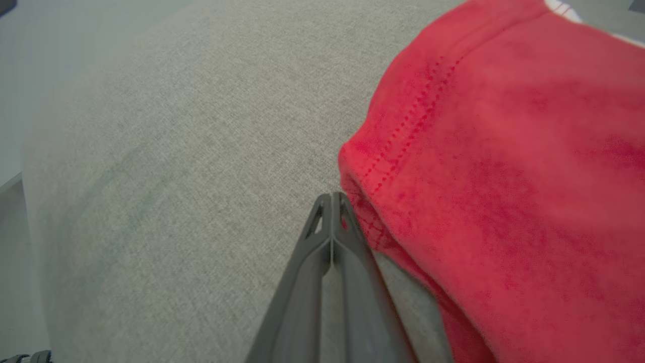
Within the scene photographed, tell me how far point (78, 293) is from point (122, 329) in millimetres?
46

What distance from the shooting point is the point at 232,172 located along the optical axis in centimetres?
14.4

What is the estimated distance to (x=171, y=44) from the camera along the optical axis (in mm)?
264

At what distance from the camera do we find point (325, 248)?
3.07 inches

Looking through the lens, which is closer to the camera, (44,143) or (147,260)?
(147,260)

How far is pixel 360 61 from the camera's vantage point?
0.572 feet

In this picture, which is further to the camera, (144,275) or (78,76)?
(78,76)

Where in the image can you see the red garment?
(503, 176)

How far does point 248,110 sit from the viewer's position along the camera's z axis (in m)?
0.170

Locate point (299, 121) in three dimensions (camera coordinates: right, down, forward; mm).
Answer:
(-14, -36, 153)

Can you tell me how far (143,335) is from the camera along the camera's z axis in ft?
0.370

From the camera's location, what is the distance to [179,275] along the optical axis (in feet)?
0.399

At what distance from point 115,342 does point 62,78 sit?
0.364 m

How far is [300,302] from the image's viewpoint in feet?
0.201

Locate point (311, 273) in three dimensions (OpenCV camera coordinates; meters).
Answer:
(-0.003, 0.026, 0.069)

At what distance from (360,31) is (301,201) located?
0.154 m

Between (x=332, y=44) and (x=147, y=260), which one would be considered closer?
(x=147, y=260)

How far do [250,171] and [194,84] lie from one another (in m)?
0.115
